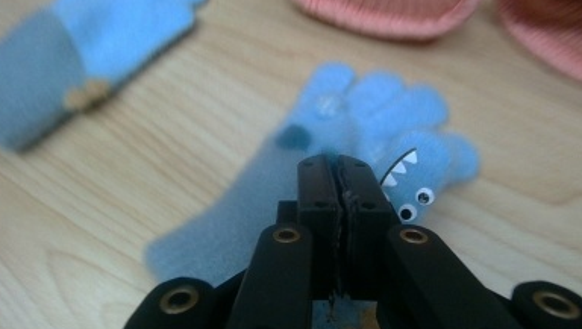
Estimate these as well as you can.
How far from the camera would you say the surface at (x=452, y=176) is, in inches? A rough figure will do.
5in.
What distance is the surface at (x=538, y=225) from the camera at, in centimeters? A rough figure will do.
11cm.
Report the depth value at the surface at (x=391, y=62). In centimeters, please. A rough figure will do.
16cm.
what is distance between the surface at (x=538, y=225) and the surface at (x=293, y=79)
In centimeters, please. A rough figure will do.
11cm.
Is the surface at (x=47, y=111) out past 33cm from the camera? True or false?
False.
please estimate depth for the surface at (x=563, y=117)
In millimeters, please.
137mm.
